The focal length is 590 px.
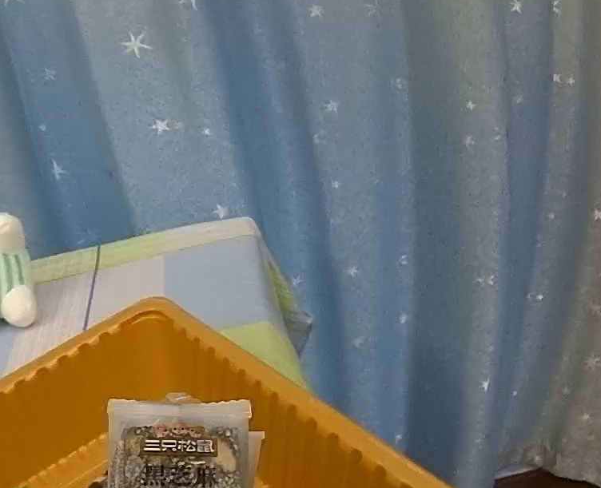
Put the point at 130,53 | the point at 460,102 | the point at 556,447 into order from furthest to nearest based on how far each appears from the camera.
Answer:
the point at 556,447 → the point at 460,102 → the point at 130,53

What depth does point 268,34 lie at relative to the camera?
0.72 metres

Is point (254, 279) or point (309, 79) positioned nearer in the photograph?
point (254, 279)

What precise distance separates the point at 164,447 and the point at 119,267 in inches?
19.54

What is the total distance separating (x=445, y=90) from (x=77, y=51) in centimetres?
44.4

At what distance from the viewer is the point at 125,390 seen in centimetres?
38.5

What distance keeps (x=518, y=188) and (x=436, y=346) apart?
0.896 feet

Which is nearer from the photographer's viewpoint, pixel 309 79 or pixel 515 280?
pixel 309 79

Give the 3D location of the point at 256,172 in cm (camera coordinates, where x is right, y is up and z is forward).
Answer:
(-5.4, 9.2, 76.0)

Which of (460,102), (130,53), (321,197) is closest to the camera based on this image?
(130,53)

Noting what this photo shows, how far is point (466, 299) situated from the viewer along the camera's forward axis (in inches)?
32.45

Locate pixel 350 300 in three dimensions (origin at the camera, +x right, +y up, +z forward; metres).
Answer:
(0.075, -0.083, 0.897)

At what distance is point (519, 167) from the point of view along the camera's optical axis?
32.46 inches

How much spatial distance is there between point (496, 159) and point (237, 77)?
12.76 inches

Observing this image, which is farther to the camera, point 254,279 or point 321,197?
point 321,197

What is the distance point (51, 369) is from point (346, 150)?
21.13 inches

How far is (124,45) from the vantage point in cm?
63.8

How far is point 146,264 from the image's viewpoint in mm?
606

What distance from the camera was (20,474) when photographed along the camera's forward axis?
0.34 meters

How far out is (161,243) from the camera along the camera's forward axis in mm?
648

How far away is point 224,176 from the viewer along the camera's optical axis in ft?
2.32

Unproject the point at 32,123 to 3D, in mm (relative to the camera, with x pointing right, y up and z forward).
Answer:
(-329, 167, 703)

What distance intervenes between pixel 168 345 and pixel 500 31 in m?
0.54
